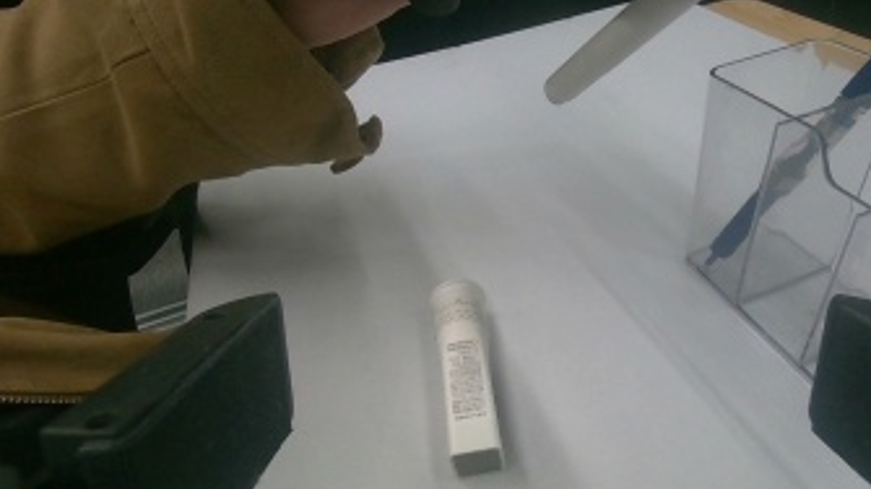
Which side should I shove the organizer at pixel (851, 230) from, right or left, so it slides out of the frame across the closer side edge?
(A) left
(B) right
A
To move the organizer at pixel (851, 230) off the picture by the shortest route, should it be slid right or left?
(A) left
(B) right
B
